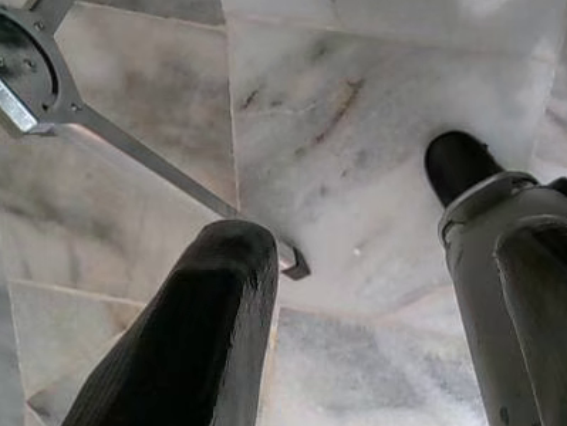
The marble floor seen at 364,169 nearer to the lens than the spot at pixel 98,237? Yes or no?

Yes

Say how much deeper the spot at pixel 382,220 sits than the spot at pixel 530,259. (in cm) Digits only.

56.2

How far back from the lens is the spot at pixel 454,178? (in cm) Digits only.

59.0

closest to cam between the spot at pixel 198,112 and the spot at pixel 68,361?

spot at pixel 198,112

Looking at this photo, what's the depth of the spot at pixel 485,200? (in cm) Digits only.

30.7

